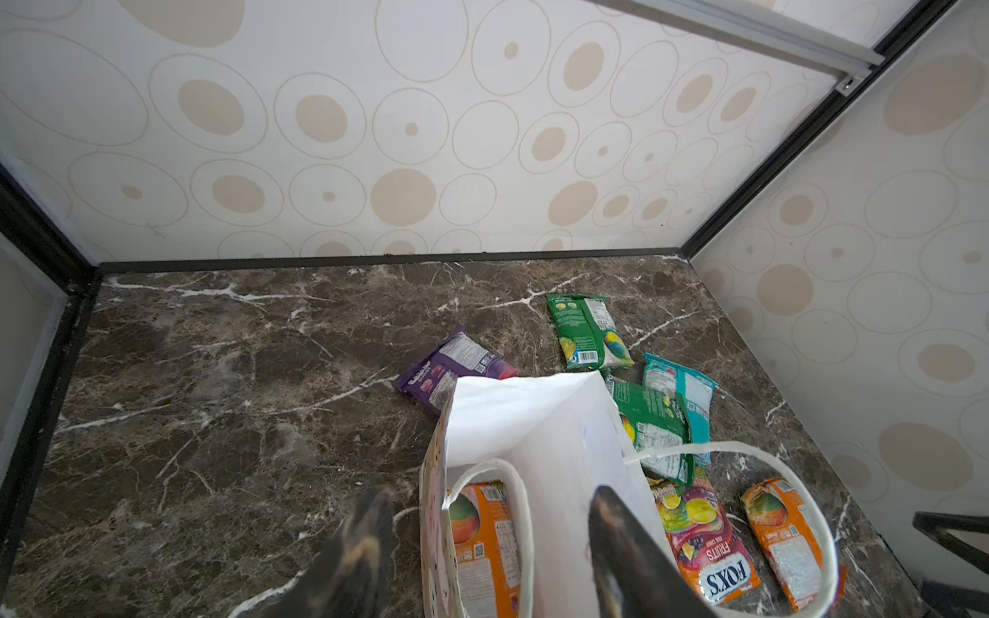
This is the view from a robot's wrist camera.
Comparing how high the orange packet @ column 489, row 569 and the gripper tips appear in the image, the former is lower.
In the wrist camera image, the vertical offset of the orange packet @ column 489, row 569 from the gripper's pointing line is 30 cm down.
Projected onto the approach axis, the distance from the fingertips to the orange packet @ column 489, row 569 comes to 15 cm.
